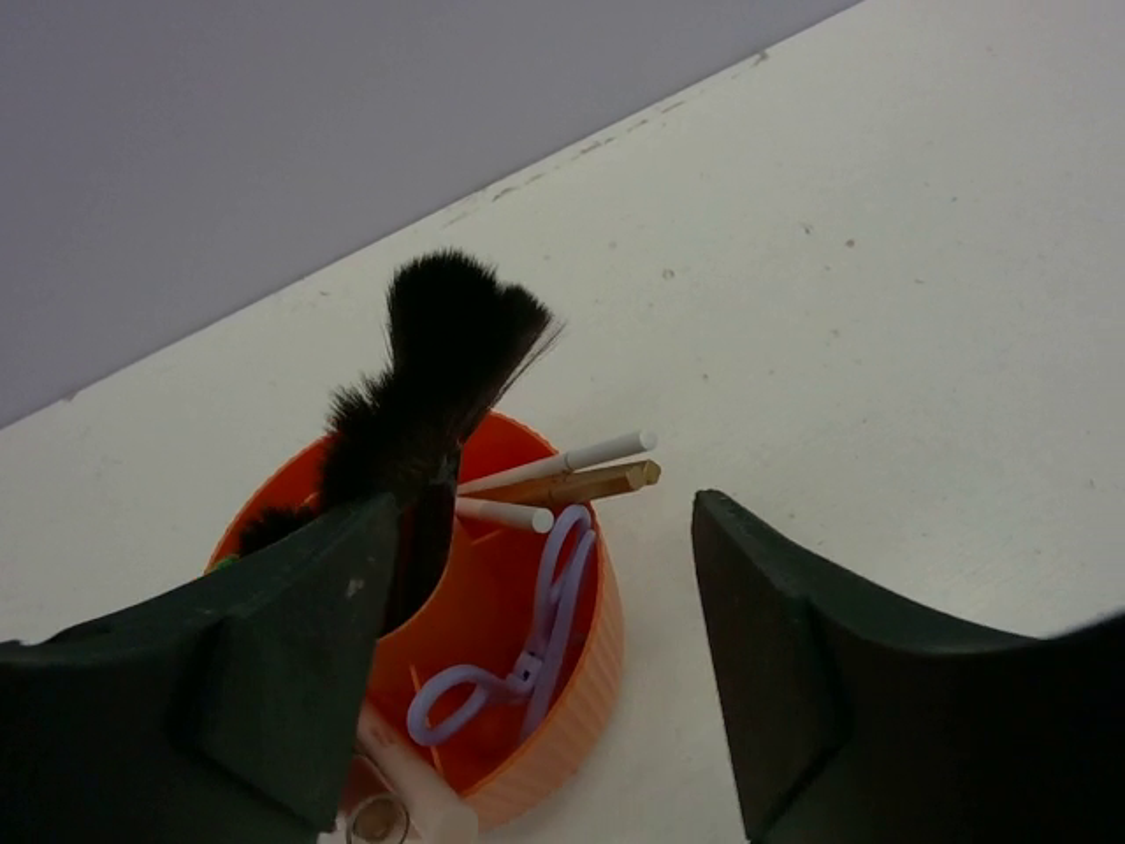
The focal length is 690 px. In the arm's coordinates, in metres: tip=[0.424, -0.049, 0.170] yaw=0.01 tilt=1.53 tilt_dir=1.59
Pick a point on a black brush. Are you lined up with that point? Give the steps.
Black brush: at (449, 352)
Going straight down, the gripper lands at: (601, 639)
Error right in the image ≈ -0.015 m
Error up in the image ≈ 0.027 m
Image right, in the arm's axes = (cos(yaw), sin(yaw)) = (cos(0.01), sin(0.01)) = (1.000, 0.010)
Image up, in the arm's axes = (-sin(yaw), cos(yaw)) = (-0.010, 1.000)
Move = error right * image right + error up * image up = -0.015 * (1.000, 0.010) + 0.027 * (-0.010, 1.000) = (-0.015, 0.027) m
Goal = tip + move = (0.424, -0.049) + (-0.015, 0.027) = (0.409, -0.022) m
Distance to move = sqrt((-0.015)^2 + 0.027^2) = 0.031 m
Lined up (within 0.02 m)? 0.031 >= 0.02, so no
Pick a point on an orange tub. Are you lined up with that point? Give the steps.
Orange tub: at (580, 688)
Going straight down, the gripper lands at: (601, 639)
Error right in the image ≈ -0.007 m
Error up in the image ≈ -0.013 m
Image right, in the arm's axes = (cos(yaw), sin(yaw)) = (cos(0.01), sin(0.01)) = (1.000, 0.010)
Image up, in the arm's axes = (-sin(yaw), cos(yaw)) = (-0.010, 1.000)
Move = error right * image right + error up * image up = -0.007 * (1.000, 0.010) + (-0.013) * (-0.010, 1.000) = (-0.007, -0.013) m
Goal = tip + move = (0.424, -0.049) + (-0.007, -0.013) = (0.417, -0.062) m
Distance to move = sqrt((-0.007)^2 + (-0.013)^2) = 0.015 m
Lined up (within 0.02 m)? 0.015 < 0.02, so yes
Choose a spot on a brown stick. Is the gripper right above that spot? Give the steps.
Brown stick: at (580, 484)
Going straight down, the gripper lands at: (601, 639)
Error right in the image ≈ -0.001 m
Error up in the image ≈ 0.040 m
Image right, in the arm's axes = (cos(yaw), sin(yaw)) = (cos(0.01), sin(0.01)) = (1.000, 0.010)
Image up, in the arm's axes = (-sin(yaw), cos(yaw)) = (-0.010, 1.000)
Move = error right * image right + error up * image up = -0.001 * (1.000, 0.010) + 0.040 * (-0.010, 1.000) = (-0.001, 0.040) m
Goal = tip + move = (0.424, -0.049) + (-0.001, 0.040) = (0.423, -0.009) m
Distance to move = sqrt((-0.001)^2 + 0.040^2) = 0.040 m
Lined up (within 0.02 m)? 0.040 >= 0.02, so no
